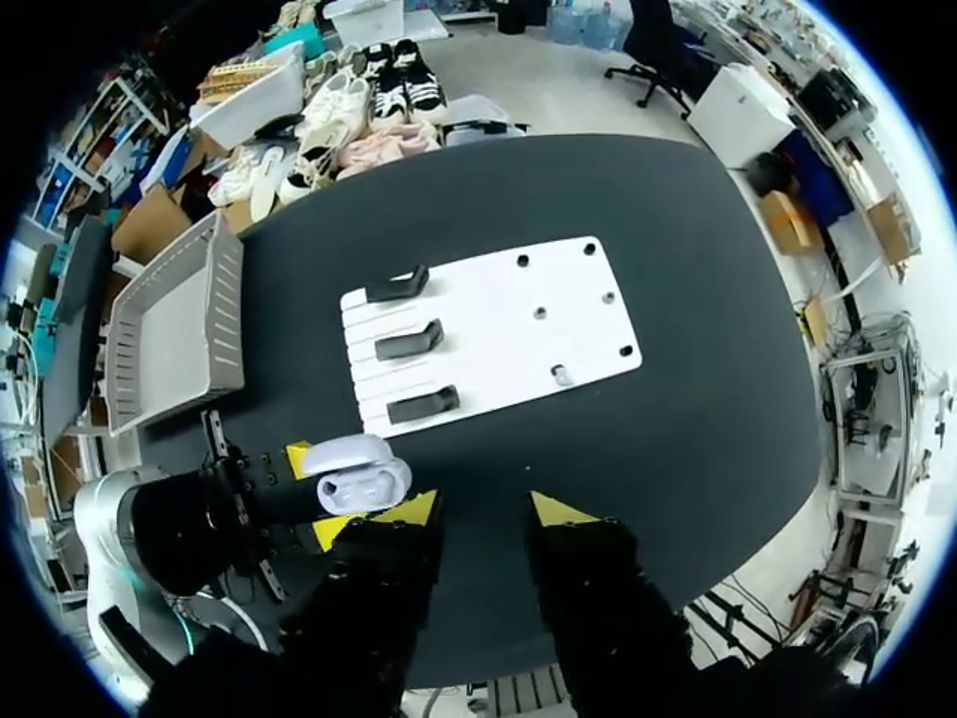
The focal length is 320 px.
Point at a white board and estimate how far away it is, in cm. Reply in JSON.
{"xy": [516, 322], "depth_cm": 31.5}
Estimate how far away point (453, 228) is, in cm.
33.4
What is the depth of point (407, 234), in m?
0.333
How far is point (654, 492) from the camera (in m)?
0.306
